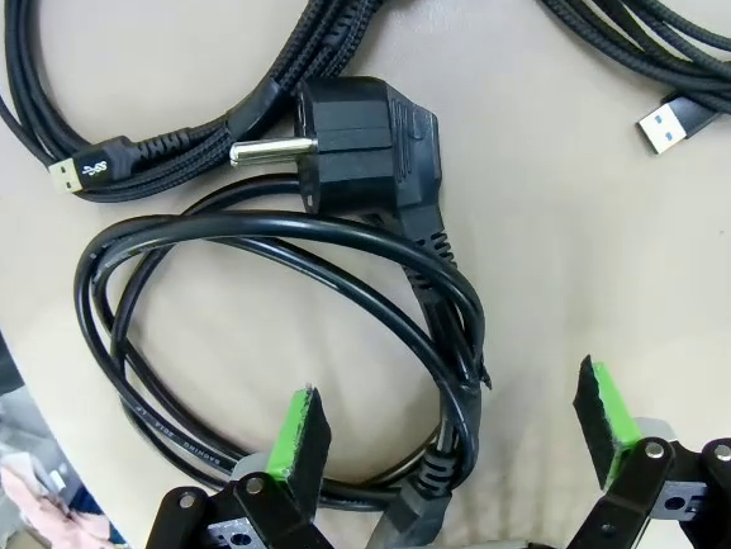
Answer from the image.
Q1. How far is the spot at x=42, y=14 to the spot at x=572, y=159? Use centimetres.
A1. about 20.9 cm

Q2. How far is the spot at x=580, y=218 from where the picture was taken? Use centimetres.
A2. about 13.4 cm

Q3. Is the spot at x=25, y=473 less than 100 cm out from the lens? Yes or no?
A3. no

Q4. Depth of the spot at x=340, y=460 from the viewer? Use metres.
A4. about 0.187 m

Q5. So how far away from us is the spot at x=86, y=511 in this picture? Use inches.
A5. about 68.2 in

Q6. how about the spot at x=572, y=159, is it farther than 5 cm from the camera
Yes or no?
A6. yes

